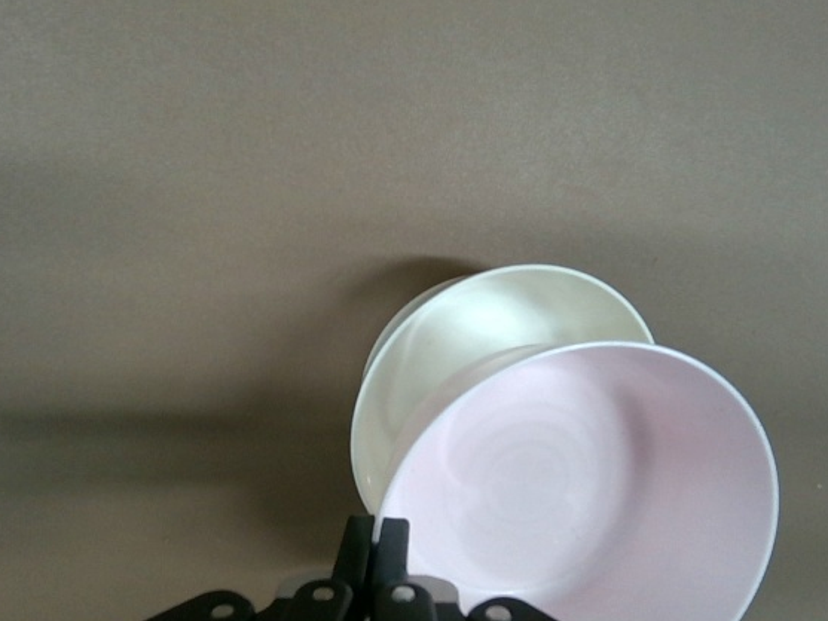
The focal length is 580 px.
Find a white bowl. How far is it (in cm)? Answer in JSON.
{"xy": [466, 320], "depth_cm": 22.1}
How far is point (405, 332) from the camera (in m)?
0.220
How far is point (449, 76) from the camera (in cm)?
20.2
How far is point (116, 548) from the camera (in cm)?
22.0
